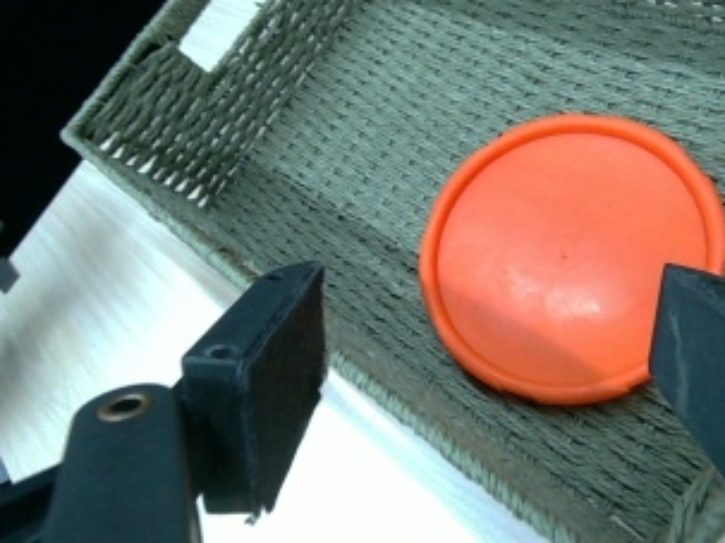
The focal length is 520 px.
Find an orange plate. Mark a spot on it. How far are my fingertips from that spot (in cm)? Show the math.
Where the fingertips would meet: pixel (478, 286), depth ≈ 11.2 cm
Orange plate: pixel (580, 202), depth ≈ 26.5 cm
Forward = object depth − fingertip depth = 26.5 − 11.2 = 15.3 cm
Right of the fingertips ≈ 6.4 cm
Down from the fingertips ≈ -3.4 cm
Distance = √(forward² + right² + down²) = √(15.3² + 6.4² + (-3.4)²) = 16.9 cm
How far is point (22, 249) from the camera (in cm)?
52.8
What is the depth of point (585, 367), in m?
0.24
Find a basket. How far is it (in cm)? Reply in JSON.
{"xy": [288, 154], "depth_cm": 39.7}
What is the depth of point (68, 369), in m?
0.43
